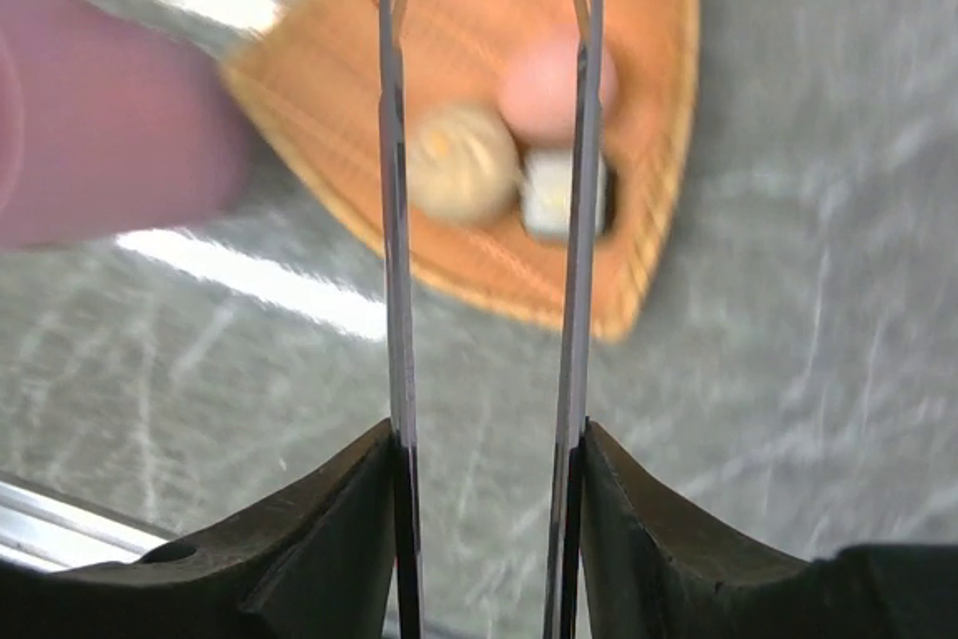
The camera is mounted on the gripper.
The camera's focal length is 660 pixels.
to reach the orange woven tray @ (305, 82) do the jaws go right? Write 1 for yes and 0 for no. 0
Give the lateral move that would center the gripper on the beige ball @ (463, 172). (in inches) 0.7 inches to the left
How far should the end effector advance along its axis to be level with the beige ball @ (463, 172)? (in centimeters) About 17.6 centimeters
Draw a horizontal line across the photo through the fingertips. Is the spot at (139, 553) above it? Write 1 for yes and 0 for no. 0
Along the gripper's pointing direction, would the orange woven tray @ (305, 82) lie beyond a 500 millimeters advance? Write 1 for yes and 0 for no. 0
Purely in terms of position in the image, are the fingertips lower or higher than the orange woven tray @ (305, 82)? Lower
